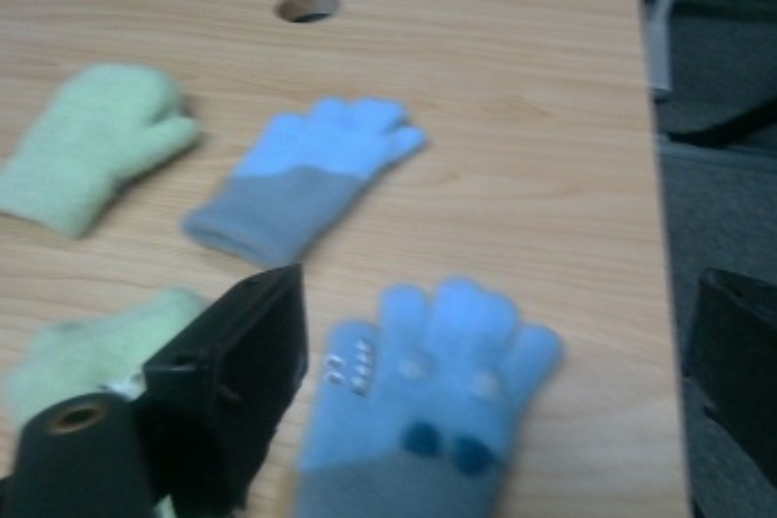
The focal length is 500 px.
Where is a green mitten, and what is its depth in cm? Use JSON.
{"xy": [114, 128], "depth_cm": 26.1}
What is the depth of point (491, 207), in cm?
25.2
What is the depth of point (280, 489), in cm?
17.2
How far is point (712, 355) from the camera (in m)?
0.08
